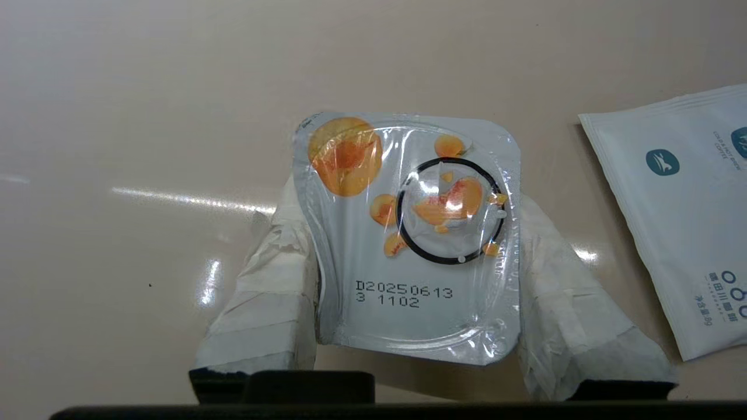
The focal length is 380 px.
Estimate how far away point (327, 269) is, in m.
0.101
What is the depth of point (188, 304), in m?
0.165
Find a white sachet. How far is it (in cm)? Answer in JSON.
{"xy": [688, 216], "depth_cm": 14.2}
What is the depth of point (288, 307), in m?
0.084
